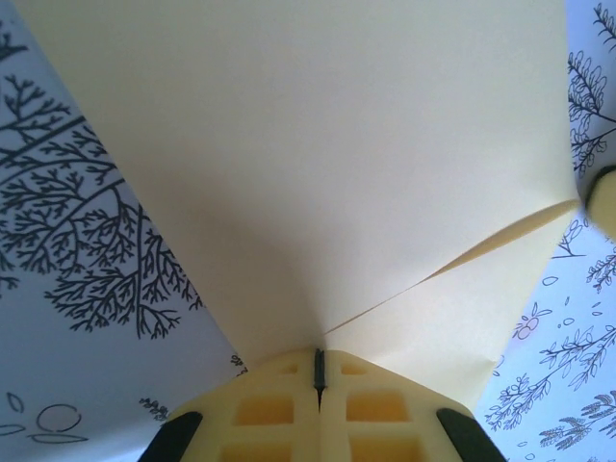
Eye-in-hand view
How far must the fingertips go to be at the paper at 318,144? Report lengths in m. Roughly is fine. 0.05 meters
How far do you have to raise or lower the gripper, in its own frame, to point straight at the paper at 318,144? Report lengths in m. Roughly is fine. 0.05 meters up
